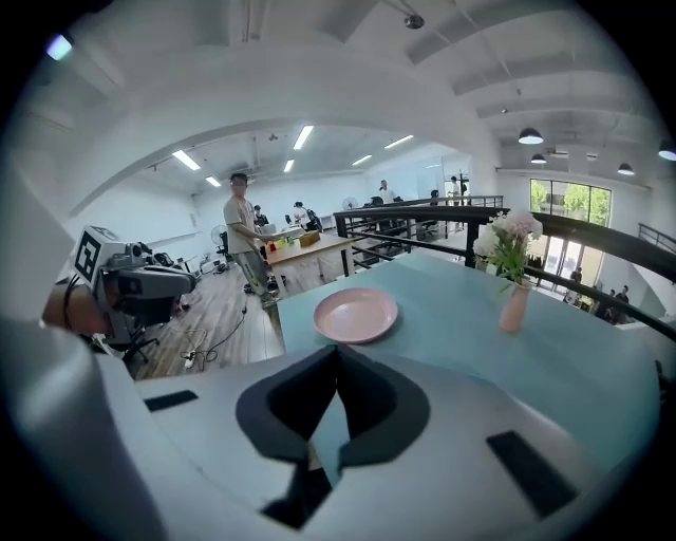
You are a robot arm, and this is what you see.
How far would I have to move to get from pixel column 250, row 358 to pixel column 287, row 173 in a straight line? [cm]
around 582 cm
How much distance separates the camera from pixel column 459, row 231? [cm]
around 347 cm
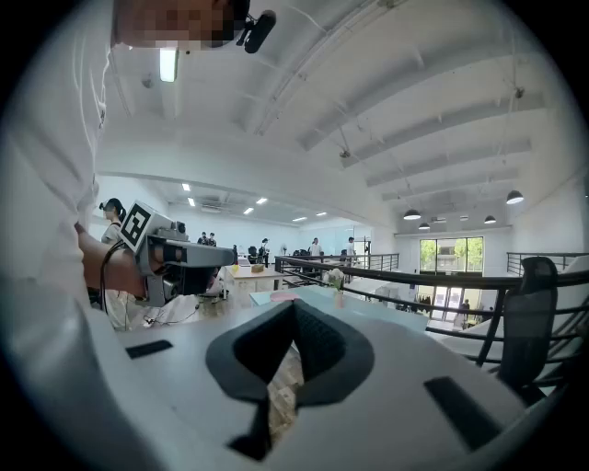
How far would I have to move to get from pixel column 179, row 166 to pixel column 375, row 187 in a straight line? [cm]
around 557 cm
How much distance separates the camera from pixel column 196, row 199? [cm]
around 533 cm
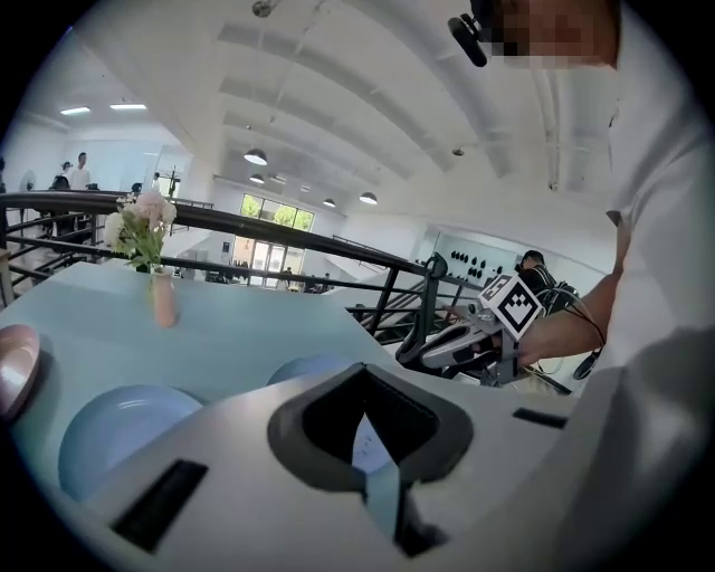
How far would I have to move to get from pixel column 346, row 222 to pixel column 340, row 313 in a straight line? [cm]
around 694 cm
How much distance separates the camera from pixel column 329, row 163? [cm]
around 490 cm
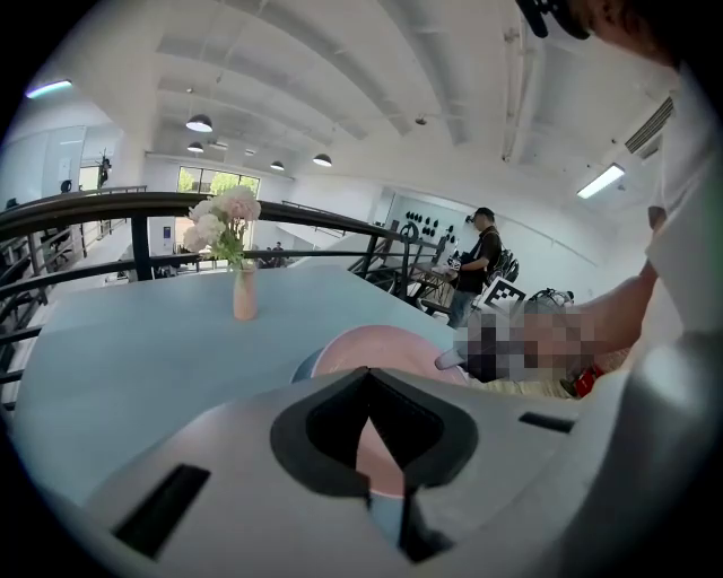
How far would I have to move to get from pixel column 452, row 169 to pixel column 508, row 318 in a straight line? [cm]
around 454 cm
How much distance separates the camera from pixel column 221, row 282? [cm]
around 46 cm
